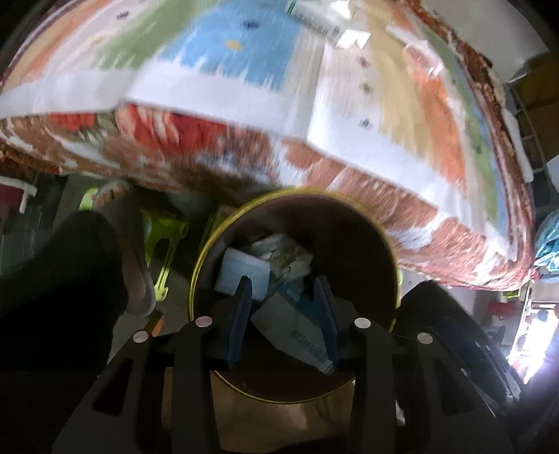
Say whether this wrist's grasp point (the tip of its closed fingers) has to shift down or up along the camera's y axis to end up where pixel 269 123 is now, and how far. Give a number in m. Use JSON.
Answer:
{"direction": "up", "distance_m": 0.118}

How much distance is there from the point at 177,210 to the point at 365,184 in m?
0.574

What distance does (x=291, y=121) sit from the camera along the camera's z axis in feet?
0.511

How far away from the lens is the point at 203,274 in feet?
0.633

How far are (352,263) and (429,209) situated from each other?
0.479 feet

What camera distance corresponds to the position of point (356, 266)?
0.309 metres

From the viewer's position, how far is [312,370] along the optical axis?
0.250 metres

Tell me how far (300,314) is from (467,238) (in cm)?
30.8

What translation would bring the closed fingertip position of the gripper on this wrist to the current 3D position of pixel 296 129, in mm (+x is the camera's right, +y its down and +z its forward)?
(11, -115, 26)

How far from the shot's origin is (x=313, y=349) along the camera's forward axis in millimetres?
273

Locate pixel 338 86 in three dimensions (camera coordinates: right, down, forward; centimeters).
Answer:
(5.4, -14.1, 16.9)

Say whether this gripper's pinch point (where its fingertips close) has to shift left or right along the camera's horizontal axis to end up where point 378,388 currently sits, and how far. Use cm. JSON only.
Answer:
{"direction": "right", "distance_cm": 2.7}

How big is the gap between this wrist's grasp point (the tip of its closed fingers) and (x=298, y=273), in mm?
289

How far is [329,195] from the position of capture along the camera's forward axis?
0.214 meters

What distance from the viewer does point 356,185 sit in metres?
0.201

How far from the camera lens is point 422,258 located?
311mm

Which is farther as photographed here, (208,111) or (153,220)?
(153,220)

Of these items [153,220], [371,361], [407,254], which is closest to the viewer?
[371,361]

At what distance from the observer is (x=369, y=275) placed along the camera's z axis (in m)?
0.283

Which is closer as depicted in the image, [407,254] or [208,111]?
[208,111]

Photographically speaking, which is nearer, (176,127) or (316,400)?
(176,127)

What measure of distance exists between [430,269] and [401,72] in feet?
1.247

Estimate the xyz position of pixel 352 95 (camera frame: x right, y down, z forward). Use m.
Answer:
(0.069, -0.133, 0.173)

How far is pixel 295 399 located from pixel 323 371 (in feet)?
0.185

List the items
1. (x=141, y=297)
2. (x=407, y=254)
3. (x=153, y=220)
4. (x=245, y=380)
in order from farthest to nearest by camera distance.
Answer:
(x=153, y=220)
(x=141, y=297)
(x=407, y=254)
(x=245, y=380)

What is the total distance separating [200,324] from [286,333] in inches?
11.29

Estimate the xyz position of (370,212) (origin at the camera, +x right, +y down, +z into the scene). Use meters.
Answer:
(0.100, -0.021, 0.231)
